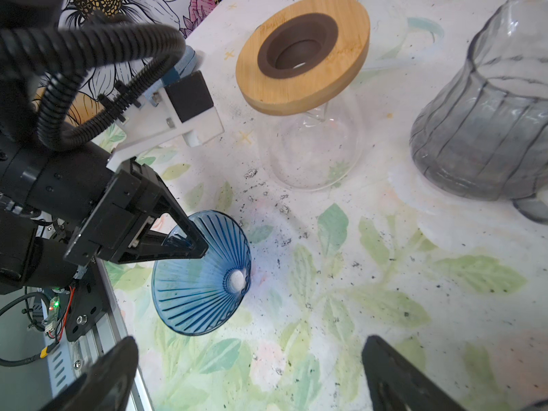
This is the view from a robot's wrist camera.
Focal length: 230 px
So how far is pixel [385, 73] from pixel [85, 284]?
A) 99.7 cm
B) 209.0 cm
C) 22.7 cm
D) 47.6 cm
D)
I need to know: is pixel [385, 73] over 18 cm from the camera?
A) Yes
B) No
A)
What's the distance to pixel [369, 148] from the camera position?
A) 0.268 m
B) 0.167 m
A)
